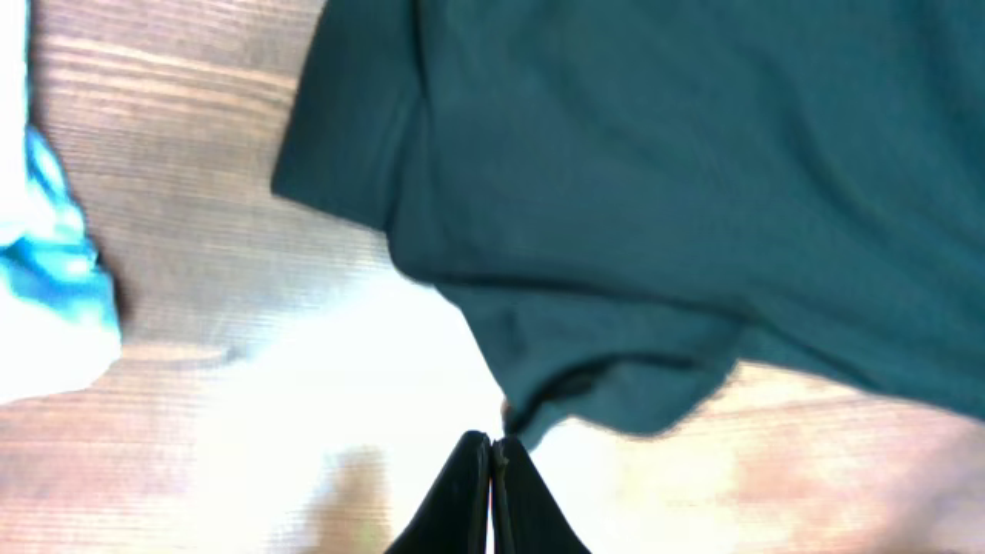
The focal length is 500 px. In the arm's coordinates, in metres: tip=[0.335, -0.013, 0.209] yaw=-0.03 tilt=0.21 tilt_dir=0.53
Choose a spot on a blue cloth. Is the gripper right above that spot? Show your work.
Blue cloth: pixel (59, 325)
Going straight down, the gripper lands at: (429, 212)
Offset right in the image: about -0.189 m
Offset up in the image: about -0.046 m
Image right, in the arm's axes = (cos(yaw), sin(yaw)) = (cos(-0.03), sin(-0.03)) = (1.000, -0.030)
Image up, in the arm's axes = (-sin(yaw), cos(yaw)) = (0.030, 1.000)
Move = offset right * image right + offset up * image up = -0.189 * (1.000, -0.030) + (-0.046) * (0.030, 1.000) = (-0.190, -0.040) m
Target = tip + move = (0.335, -0.013) + (-0.190, -0.040) = (0.145, -0.053) m
Distance to move = sqrt((-0.190)^2 + (-0.040)^2) = 0.194 m
Lined up (within 0.02 m)? 0.194 >= 0.02, so no
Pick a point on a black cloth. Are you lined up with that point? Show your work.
Black cloth: pixel (671, 177)
Going straight down, the gripper lands at: (429, 212)
Offset right in the image: about 0.152 m
Offset up in the image: about 0.019 m
Image right, in the arm's axes = (cos(yaw), sin(yaw)) = (cos(-0.03), sin(-0.03)) = (1.000, -0.030)
Image up, in the arm's axes = (-sin(yaw), cos(yaw)) = (0.030, 1.000)
Move = offset right * image right + offset up * image up = 0.152 * (1.000, -0.030) + 0.019 * (0.030, 1.000) = (0.153, 0.014) m
Target = tip + move = (0.335, -0.013) + (0.153, 0.014) = (0.488, 0.001) m
Distance to move = sqrt(0.153^2 + 0.014^2) = 0.154 m
Lined up (within 0.02 m)? 0.154 >= 0.02, so no
